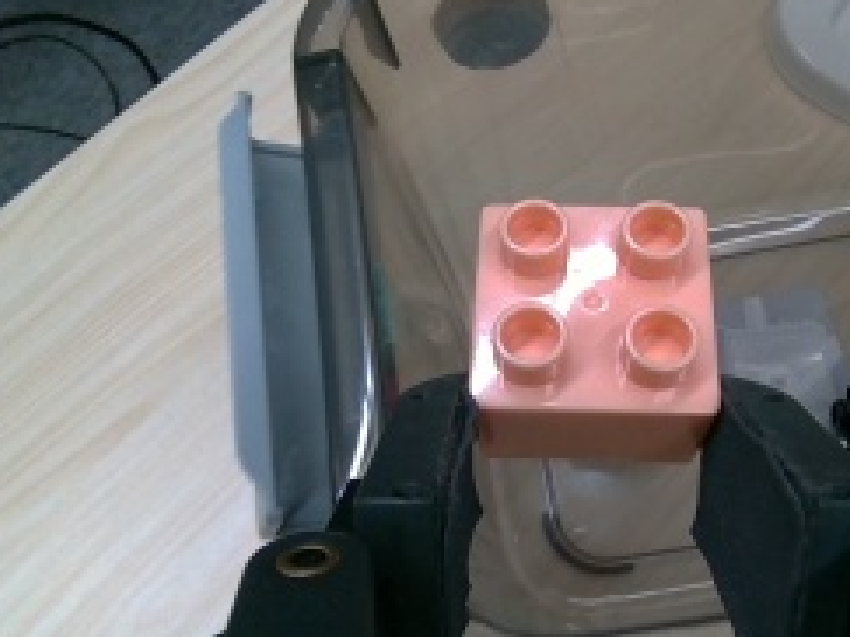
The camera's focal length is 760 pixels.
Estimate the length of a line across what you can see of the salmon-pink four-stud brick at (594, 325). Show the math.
Actual size ≈ 3.6 cm
Edge pixels: (594, 208), (594, 456)
Apparent size = 456 - 208 = 248 px
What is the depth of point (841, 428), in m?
0.238
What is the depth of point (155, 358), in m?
0.278
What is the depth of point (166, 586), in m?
0.250
